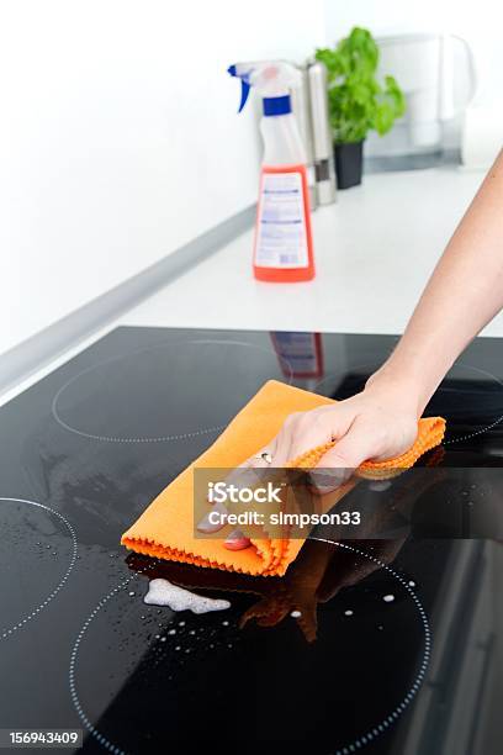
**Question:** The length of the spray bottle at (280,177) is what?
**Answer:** roughly 26 centimetres

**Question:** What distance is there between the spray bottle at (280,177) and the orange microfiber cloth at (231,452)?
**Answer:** roughly 51 centimetres

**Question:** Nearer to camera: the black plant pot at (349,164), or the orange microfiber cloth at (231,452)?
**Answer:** the orange microfiber cloth

